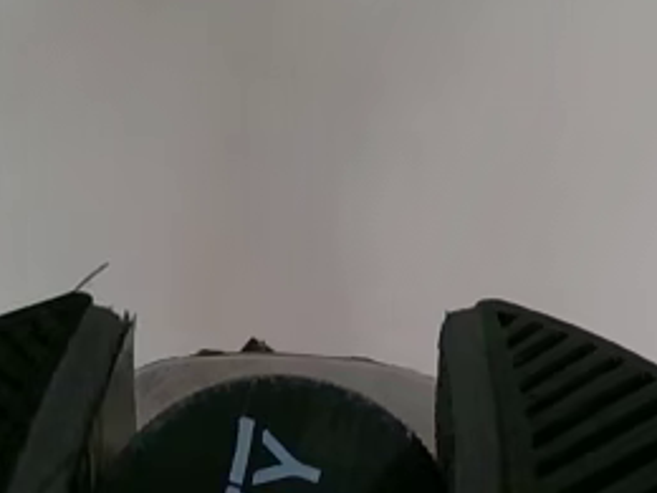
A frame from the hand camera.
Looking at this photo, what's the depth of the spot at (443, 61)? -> In this image, the depth of the spot at (443, 61) is roughly 0.353 meters.
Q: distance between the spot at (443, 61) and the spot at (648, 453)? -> The straight-line distance between the spot at (443, 61) and the spot at (648, 453) is 0.275 meters.
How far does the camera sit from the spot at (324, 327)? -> Relative to the camera, the spot at (324, 327) sits at a depth of 0.323 meters.
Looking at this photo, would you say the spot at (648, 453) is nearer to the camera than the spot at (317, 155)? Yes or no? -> Yes.
